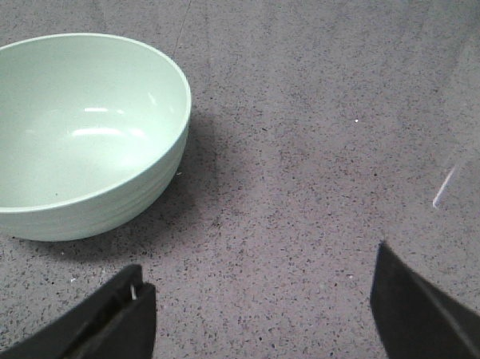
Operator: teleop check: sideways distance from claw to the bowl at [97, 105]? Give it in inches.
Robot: 6.1 in left
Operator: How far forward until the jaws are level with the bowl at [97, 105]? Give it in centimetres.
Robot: roughly 28.2 cm
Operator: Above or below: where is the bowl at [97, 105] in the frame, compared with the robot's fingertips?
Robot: above
